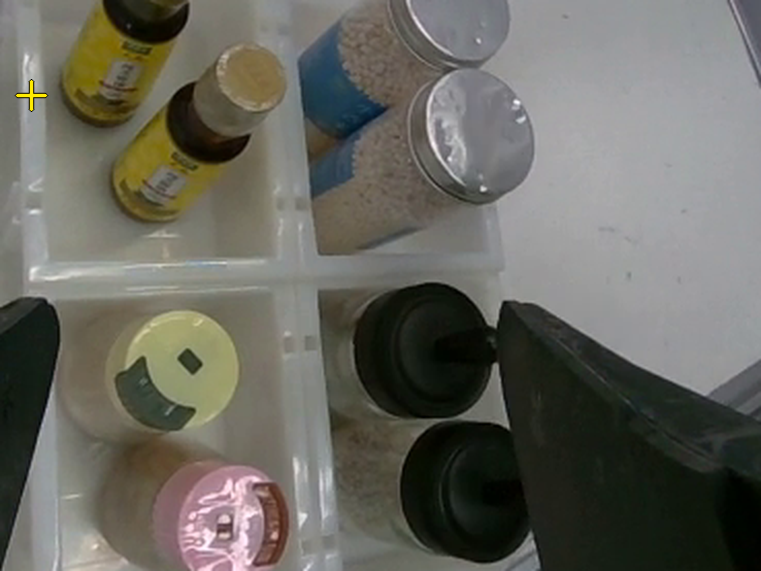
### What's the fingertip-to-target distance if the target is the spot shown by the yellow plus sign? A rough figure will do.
229 mm

